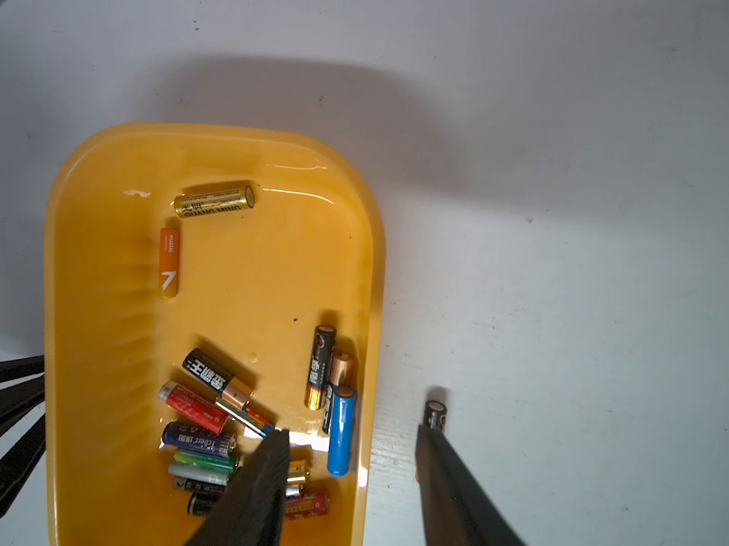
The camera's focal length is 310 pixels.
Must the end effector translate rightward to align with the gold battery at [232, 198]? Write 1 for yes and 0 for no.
0
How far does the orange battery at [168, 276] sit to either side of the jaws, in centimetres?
left: 11.9 centimetres
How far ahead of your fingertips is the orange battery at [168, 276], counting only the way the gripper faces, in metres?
about 0.115 metres
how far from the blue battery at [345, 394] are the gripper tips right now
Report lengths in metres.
about 0.092 metres
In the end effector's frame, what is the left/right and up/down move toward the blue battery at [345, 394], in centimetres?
left: 0.3 centimetres, then down: 5.7 centimetres
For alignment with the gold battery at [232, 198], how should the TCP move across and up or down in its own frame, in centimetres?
left: 7.3 centimetres, then up: 4.0 centimetres
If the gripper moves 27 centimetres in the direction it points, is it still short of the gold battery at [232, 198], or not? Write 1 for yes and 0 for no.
0
